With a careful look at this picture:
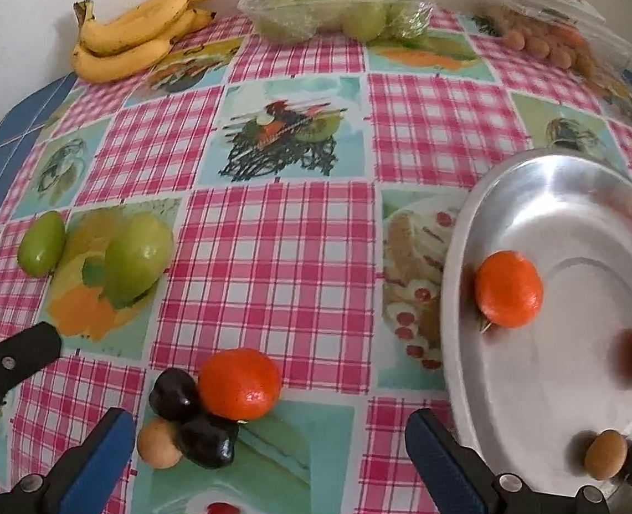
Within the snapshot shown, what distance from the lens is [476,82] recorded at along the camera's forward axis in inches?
9.83

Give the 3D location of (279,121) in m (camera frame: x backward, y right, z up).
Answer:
(-0.248, -0.025, 0.105)

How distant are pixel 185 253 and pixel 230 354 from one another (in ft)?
0.292

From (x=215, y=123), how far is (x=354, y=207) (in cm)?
14.3

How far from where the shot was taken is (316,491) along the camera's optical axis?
0.434ft

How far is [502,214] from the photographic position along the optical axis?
0.565 ft

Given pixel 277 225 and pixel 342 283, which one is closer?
pixel 342 283

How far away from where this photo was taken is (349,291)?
0.179m

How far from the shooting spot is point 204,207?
0.717 ft

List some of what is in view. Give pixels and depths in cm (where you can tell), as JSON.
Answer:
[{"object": "small brown fruit", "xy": [157, 451], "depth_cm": 12.7}, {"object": "metal plate", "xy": [574, 213]}, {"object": "tangerine", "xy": [239, 385], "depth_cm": 13.1}]

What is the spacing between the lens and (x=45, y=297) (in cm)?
20.6

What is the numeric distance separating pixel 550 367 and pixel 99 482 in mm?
205

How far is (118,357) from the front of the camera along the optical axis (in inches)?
6.91

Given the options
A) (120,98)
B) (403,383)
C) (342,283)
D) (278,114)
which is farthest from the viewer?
(120,98)

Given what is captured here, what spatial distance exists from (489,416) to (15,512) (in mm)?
181

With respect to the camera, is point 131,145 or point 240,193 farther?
point 131,145

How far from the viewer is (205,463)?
0.128 meters

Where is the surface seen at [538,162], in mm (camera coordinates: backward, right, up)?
(-168, 135, 62)
